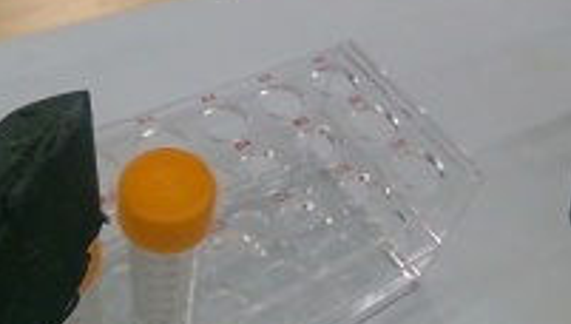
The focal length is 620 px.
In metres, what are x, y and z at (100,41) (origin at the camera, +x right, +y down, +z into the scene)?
(-0.102, -0.067, 0.333)

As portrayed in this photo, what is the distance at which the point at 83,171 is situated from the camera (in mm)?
89

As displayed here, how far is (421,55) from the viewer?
36.6 cm

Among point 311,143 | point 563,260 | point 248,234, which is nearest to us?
point 248,234

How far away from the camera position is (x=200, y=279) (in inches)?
6.89

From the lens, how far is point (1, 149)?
78 millimetres

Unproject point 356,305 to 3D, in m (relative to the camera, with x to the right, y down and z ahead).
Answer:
(0.028, 0.056, 0.247)

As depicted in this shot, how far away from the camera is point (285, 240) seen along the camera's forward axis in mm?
188

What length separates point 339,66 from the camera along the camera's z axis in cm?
23.8

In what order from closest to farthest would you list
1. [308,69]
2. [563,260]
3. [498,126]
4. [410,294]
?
[308,69] → [410,294] → [563,260] → [498,126]

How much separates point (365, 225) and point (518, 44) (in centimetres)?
24.5

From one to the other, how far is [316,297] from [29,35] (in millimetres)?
223

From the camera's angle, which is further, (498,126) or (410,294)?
(498,126)

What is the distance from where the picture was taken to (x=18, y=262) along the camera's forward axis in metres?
0.072

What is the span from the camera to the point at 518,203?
304mm

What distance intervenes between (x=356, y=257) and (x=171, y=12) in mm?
219

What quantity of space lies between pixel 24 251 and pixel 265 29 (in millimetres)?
300

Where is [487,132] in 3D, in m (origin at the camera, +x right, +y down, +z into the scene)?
(0.108, -0.016, 0.333)

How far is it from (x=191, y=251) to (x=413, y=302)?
149mm

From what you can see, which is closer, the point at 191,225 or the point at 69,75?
the point at 191,225

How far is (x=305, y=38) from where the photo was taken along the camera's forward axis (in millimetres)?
360

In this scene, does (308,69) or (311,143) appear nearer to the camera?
(311,143)

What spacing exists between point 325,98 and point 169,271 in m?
0.107
